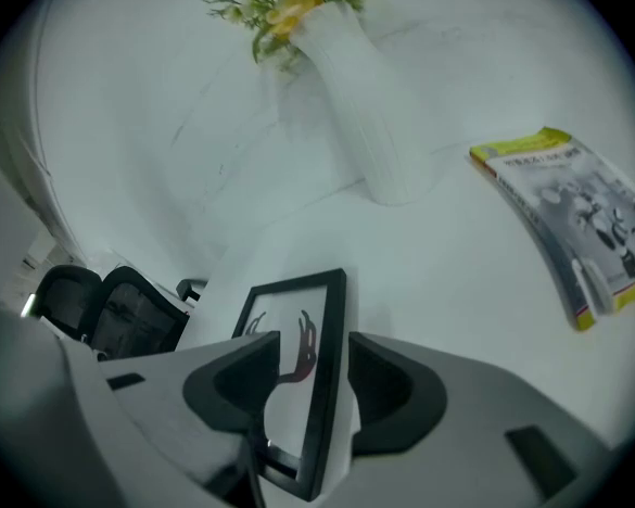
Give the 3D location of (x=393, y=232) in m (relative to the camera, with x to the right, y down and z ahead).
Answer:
(0.091, -0.025, 0.186)

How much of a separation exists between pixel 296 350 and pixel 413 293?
12.4cm

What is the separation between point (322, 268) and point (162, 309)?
606 millimetres

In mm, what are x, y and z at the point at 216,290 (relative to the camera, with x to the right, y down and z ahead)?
(-240, 88, 346)

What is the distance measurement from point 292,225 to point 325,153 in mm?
154

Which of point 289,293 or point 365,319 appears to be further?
point 289,293

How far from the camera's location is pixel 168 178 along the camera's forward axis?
31.8 centimetres

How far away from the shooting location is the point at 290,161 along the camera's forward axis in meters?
0.285

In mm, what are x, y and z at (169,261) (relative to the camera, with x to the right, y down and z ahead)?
(-747, 41, 651)

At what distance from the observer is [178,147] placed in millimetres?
258

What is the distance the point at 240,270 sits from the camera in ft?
1.104

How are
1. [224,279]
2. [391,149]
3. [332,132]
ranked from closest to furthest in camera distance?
[391,149], [332,132], [224,279]

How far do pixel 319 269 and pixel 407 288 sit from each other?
0.109m

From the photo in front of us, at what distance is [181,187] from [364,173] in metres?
0.454

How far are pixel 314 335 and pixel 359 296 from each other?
60 mm

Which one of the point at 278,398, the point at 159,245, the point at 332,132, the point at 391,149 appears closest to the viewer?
the point at 278,398

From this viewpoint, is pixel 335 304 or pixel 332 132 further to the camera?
pixel 332 132

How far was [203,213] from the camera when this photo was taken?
403 millimetres

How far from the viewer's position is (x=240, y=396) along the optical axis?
6.1cm

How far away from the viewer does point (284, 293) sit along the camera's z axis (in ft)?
0.694

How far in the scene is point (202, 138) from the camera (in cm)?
24.9

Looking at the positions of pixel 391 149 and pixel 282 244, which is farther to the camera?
pixel 282 244

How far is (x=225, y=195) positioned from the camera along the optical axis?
1.167 feet
